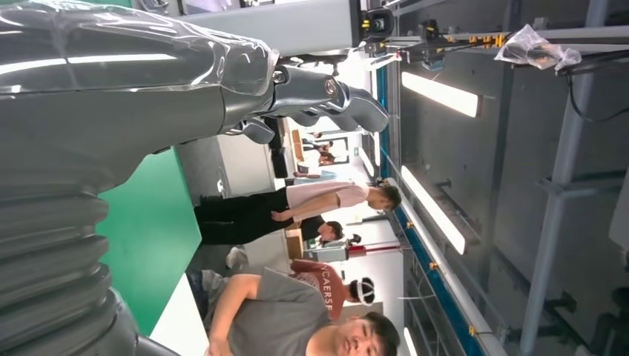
| camera-to-pixel (211,21) distance (cm) | 76 |
